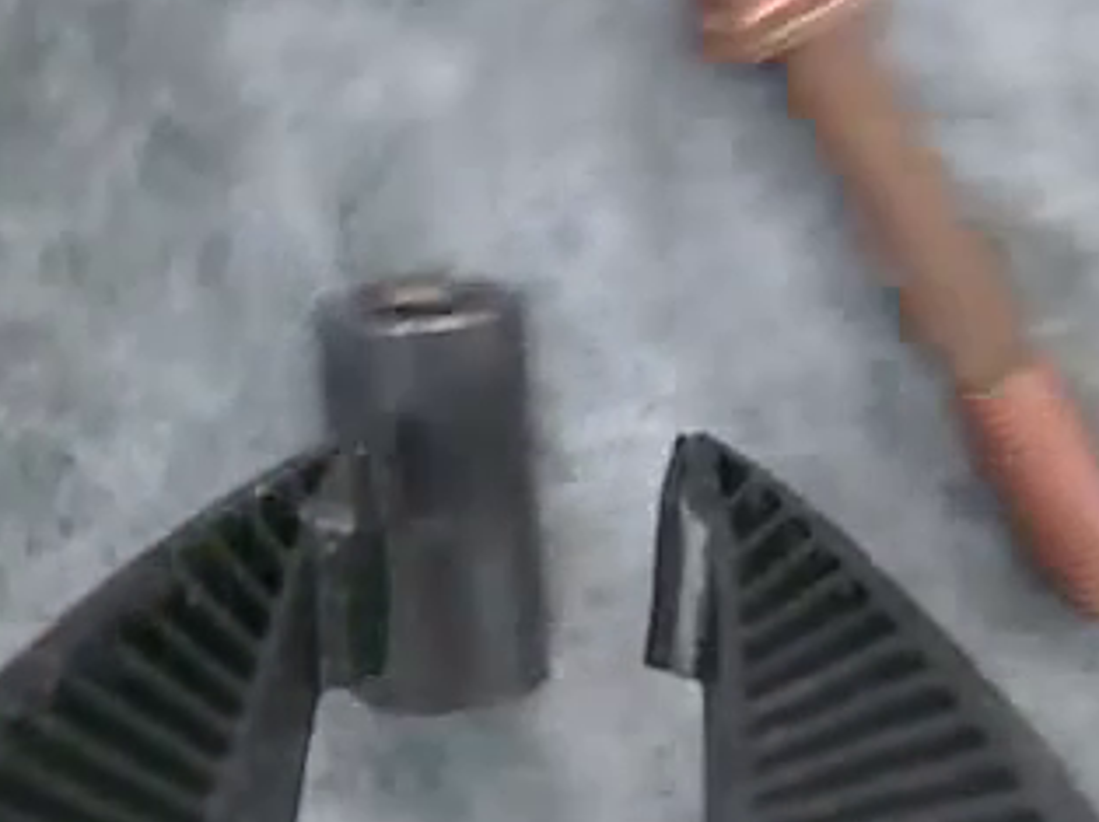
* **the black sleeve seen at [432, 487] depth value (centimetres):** 13
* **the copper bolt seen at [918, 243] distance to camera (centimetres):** 14
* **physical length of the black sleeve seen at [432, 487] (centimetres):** 4
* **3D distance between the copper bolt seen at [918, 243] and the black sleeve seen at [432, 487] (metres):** 0.05
